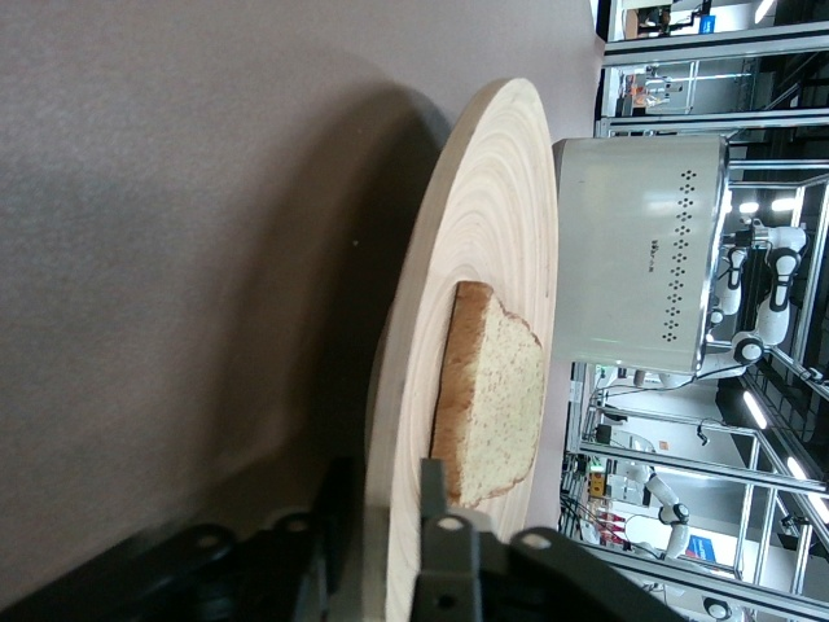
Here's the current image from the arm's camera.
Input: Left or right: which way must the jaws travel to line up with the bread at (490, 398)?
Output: Right, judging by the image.
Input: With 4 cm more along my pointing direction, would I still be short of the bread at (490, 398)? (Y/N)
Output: Y
